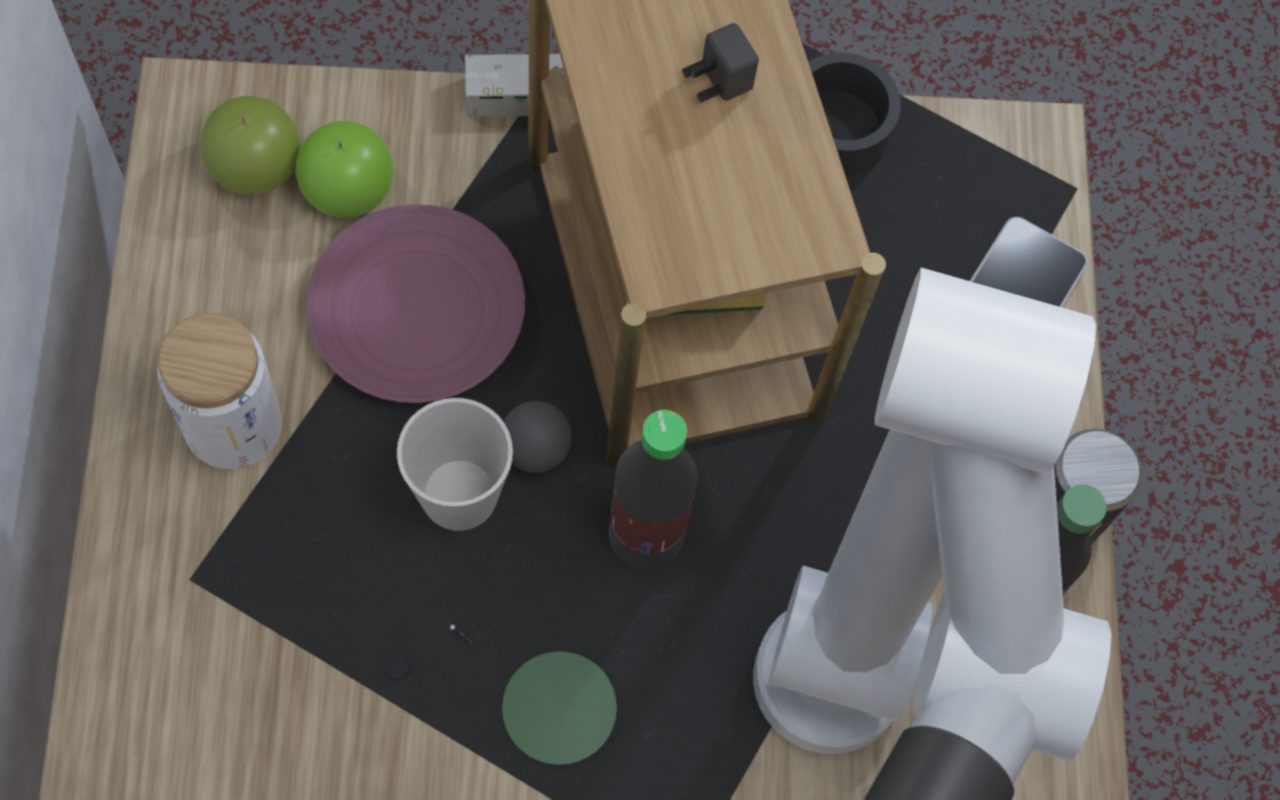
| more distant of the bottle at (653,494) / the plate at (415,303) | the plate |
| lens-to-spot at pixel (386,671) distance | 1.5 metres |
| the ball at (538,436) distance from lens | 1.5 metres |
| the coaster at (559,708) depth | 1.5 metres |
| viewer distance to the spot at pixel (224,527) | 1.5 metres |
